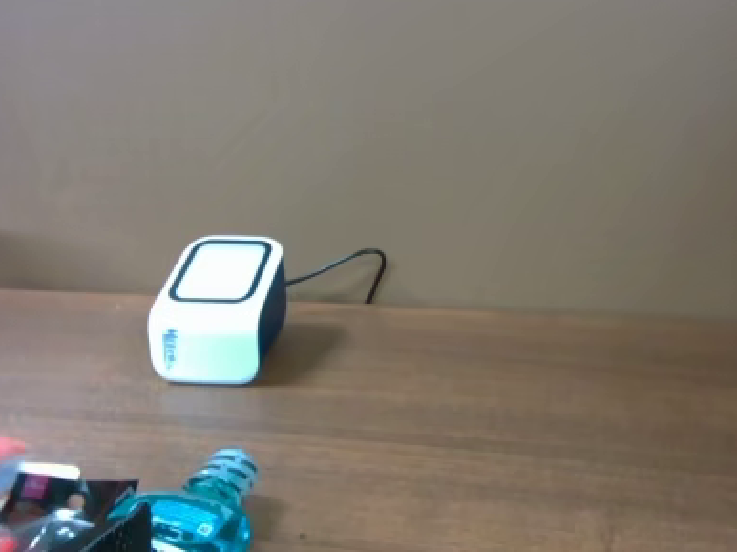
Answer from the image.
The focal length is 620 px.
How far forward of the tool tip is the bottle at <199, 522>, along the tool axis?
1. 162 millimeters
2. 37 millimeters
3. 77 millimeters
1
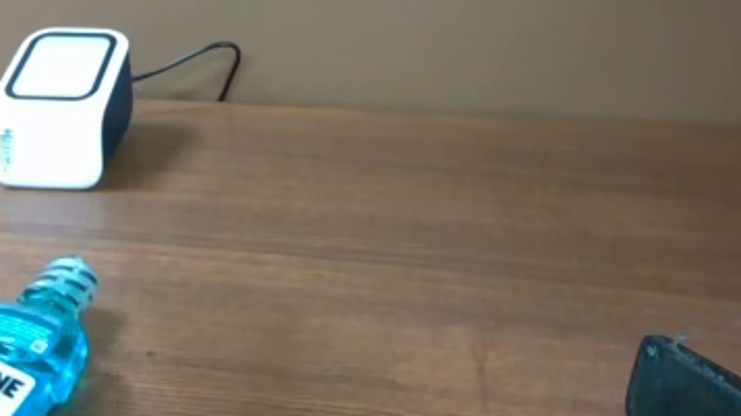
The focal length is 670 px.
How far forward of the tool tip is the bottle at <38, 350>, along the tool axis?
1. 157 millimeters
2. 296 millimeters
1
